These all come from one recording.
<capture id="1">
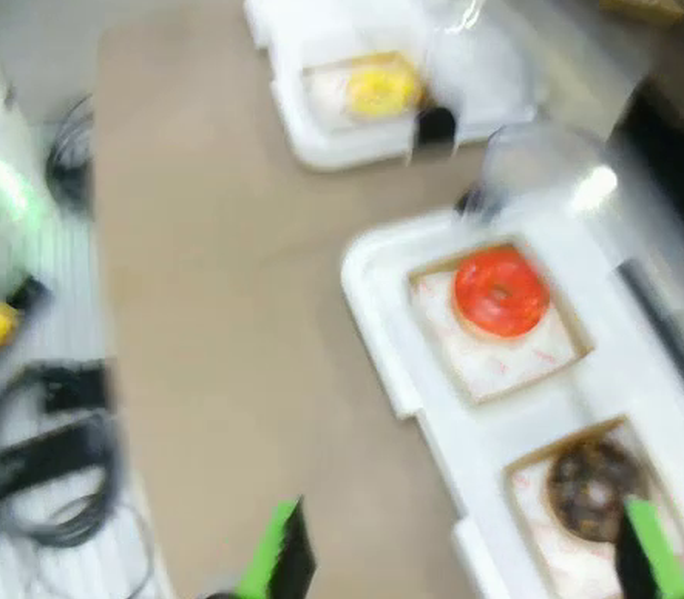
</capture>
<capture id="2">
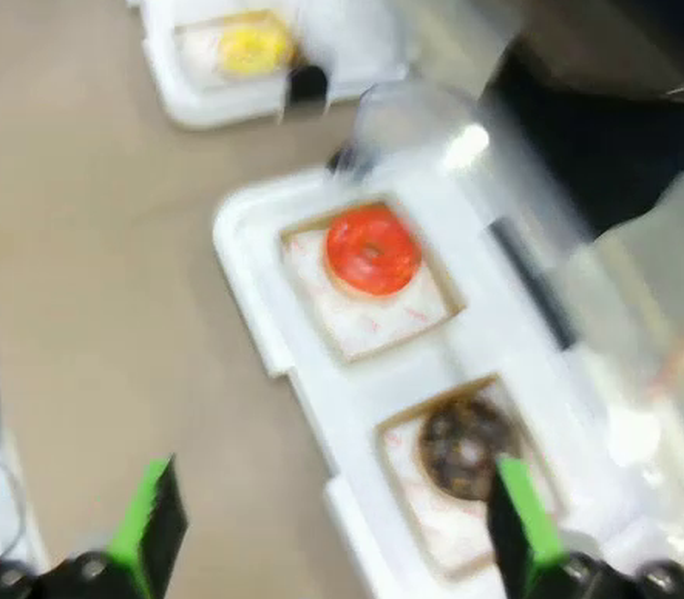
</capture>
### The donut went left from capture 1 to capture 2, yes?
yes

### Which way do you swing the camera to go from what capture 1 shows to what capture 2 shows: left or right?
right

